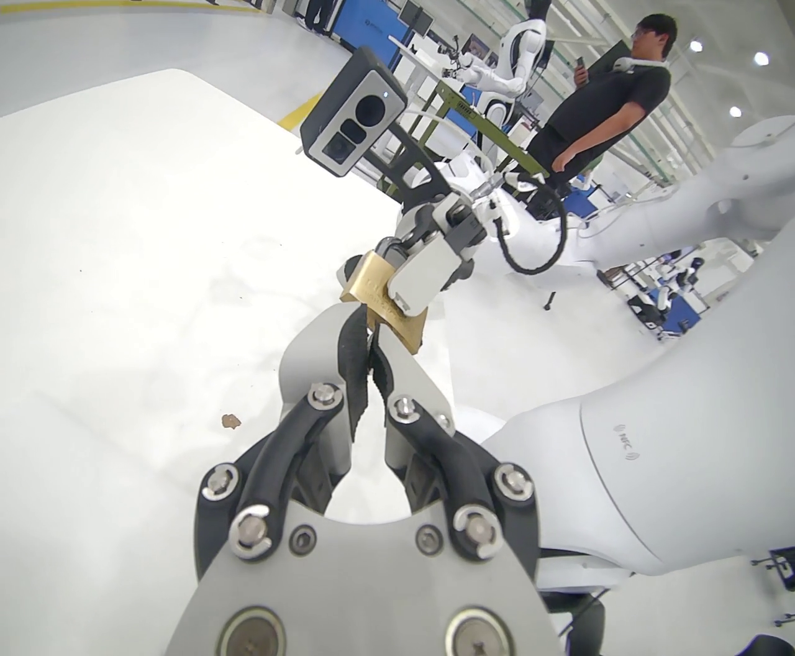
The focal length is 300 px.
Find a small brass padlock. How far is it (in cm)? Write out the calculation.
Position in the image: (372, 287)
Edge pixels: (353, 271), (422, 330)
Apparent size = sqrt((422 - 353)^2 + (330 - 271)^2) = 91 px
Physical size ≈ 4.4 cm
Distance from the camera = focal length * physical size / apparent size = 300 * 4.4 / 91 = 14.5 cm
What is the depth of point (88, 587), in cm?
13.8
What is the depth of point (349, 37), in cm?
425.4
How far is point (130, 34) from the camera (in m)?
1.728
